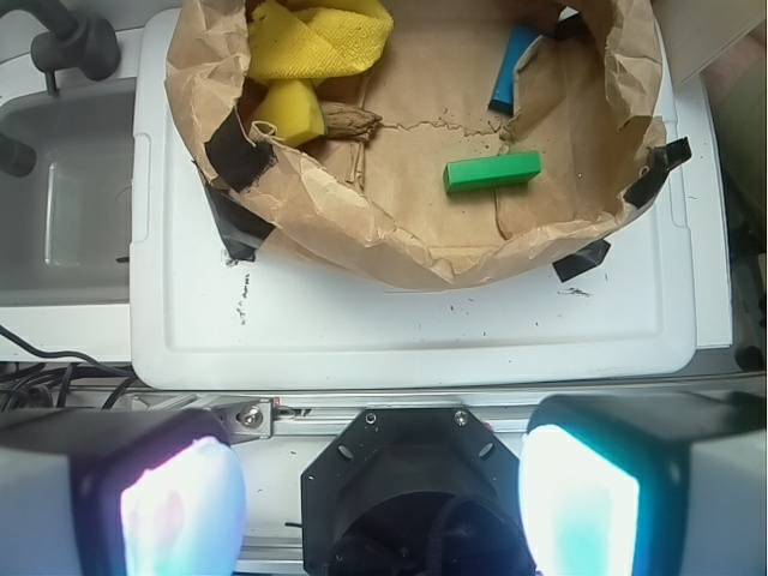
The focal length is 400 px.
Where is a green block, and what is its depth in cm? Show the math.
Pixel: (508, 168)
Edges: (444, 178), (540, 165)
Size in the image = √((540 - 444)² + (178 - 165)²) = 97 px
Real size ≈ 6.4 cm
Depth = focal length × real size / size in the image = 400 × 6.4 / 97 = 26.4 cm
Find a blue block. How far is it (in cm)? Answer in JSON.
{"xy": [523, 36], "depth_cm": 27.4}
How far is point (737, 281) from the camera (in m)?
0.283
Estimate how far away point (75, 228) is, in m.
0.299
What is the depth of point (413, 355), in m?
0.278
